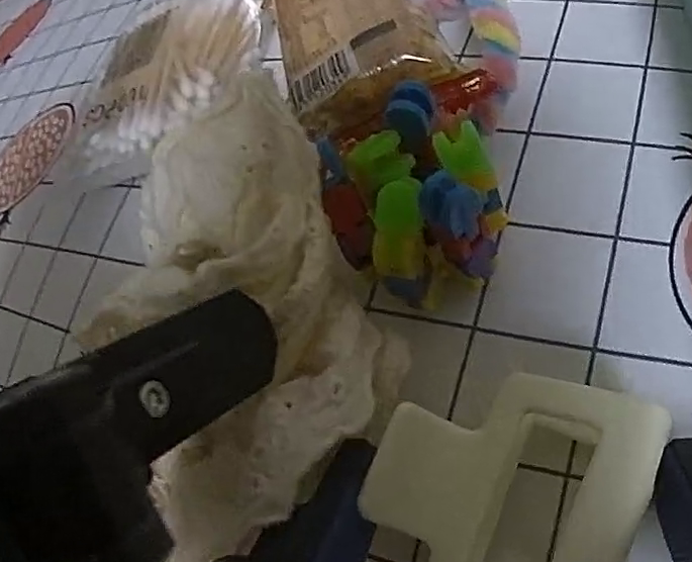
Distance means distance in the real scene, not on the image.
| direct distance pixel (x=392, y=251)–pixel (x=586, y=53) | 97 mm |
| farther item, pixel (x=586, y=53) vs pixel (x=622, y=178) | pixel (x=586, y=53) |
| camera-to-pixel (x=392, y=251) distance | 128 mm |
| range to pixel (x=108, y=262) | 217 mm |
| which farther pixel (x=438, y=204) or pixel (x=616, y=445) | pixel (x=438, y=204) |
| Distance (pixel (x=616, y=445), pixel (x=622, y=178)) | 81 mm |
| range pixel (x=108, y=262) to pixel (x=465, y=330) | 137 mm |
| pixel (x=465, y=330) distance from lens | 147 mm |
